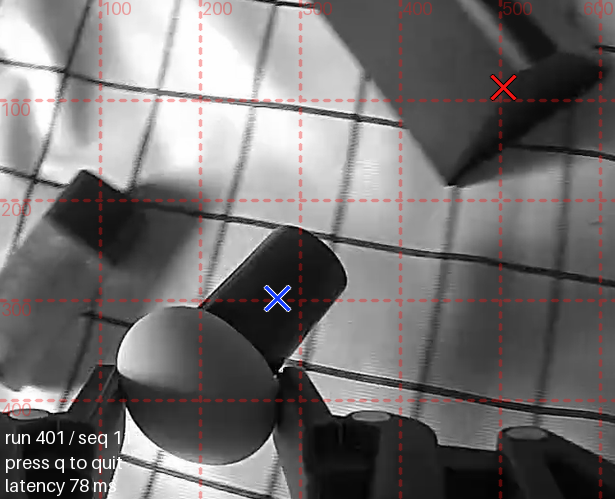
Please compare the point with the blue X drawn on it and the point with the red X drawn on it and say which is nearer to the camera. the point with the blue X drawn on it
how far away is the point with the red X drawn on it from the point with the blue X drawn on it 3.1 inches
